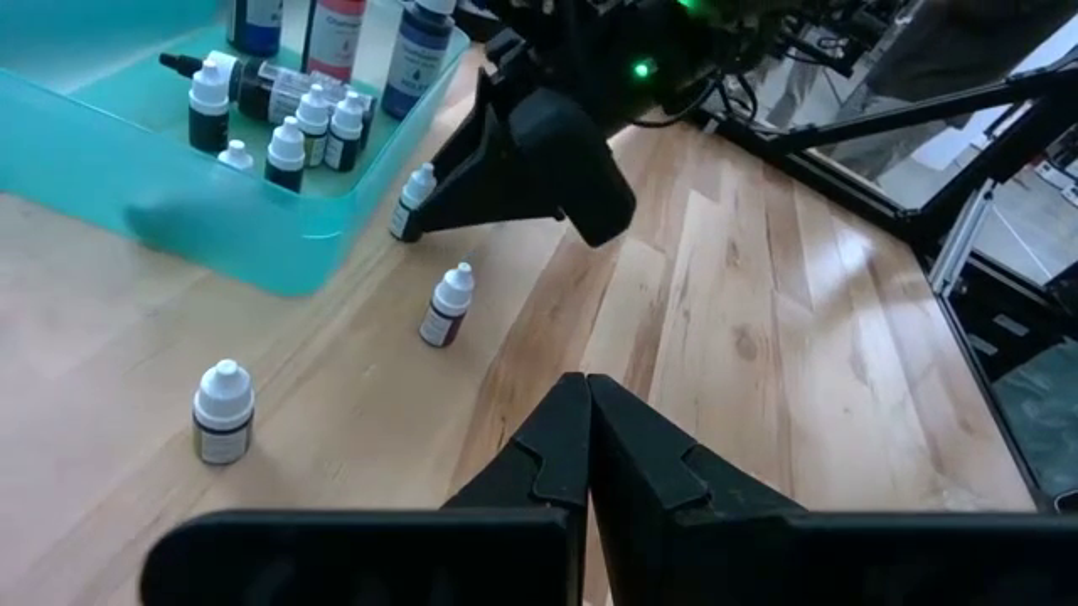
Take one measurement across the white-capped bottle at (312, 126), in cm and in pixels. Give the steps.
True size ~ 4.7 cm
Endpoints: (312, 85), (312, 165)
Size in pixels = 165 - 85 = 80 px
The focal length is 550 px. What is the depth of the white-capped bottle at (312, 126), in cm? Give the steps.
Depth = focal length * true size / size in pixels = 550 * 4.7 / 80 = 32.3 cm
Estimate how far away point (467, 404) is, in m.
0.263
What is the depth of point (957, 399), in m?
0.476
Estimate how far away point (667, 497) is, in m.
0.061
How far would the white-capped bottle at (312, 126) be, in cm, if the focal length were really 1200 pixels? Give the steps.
Depth = focal length * true size / size in pixels = 1200 * 4.7 / 80 = 70.5 cm
